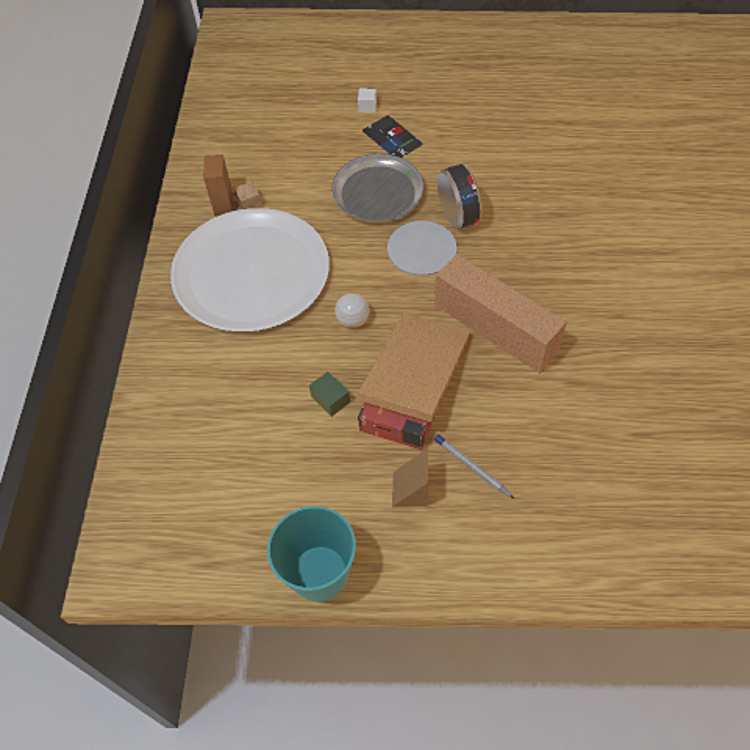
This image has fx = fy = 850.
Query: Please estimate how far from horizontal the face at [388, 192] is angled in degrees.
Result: About 0 degrees
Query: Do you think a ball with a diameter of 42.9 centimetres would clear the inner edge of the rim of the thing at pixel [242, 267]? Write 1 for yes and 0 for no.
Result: 0
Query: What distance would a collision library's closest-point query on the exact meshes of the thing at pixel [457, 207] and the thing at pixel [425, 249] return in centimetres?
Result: About 0.8 centimetres
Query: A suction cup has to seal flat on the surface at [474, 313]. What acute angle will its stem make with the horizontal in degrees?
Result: About 0 degrees
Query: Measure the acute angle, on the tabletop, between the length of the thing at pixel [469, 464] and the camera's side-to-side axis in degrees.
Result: About 43 degrees
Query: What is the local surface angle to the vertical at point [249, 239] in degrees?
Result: About 90 degrees
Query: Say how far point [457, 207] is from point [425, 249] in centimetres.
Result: About 7.5 centimetres
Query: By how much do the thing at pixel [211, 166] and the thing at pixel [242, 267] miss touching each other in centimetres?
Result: About 0.8 centimetres
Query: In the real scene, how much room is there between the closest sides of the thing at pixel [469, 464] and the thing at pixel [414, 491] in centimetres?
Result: About 3.6 centimetres
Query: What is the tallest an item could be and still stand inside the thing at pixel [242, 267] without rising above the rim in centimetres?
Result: About 1.2 centimetres
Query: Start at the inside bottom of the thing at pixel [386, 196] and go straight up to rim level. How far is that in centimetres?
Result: About 1.3 centimetres
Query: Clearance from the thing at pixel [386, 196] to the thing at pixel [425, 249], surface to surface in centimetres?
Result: About 1.0 centimetres
